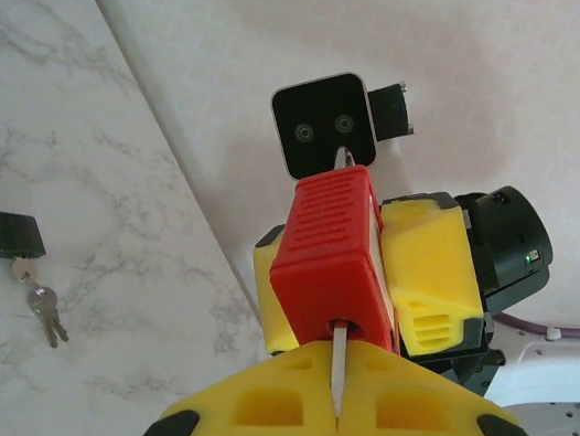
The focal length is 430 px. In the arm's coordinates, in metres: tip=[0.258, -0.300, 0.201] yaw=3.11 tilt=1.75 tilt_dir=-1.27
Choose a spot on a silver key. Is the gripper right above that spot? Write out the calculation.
Silver key: at (41, 299)
Spot straight below the gripper: (337, 366)
Error right in the image ≈ -0.056 m
Error up in the image ≈ 0.176 m
Image right, in the arm's axes = (cos(yaw), sin(yaw)) = (cos(3.11), sin(3.11)) = (-1.000, 0.032)
Image up, in the arm's axes = (-sin(yaw), cos(yaw)) = (-0.032, -1.000)
Move = error right × image right + error up × image up = -0.056 × (-1.000, 0.032) + 0.176 × (-0.032, -1.000) = (0.050, -0.178) m
New position = tip + move = (0.258, -0.300) + (0.050, -0.178) = (0.308, -0.478) m
Distance to move = √(0.050² + (-0.178)²) = 0.185 m
Lined up (within 0.02 m)? 0.185 ≥ 0.02, so no
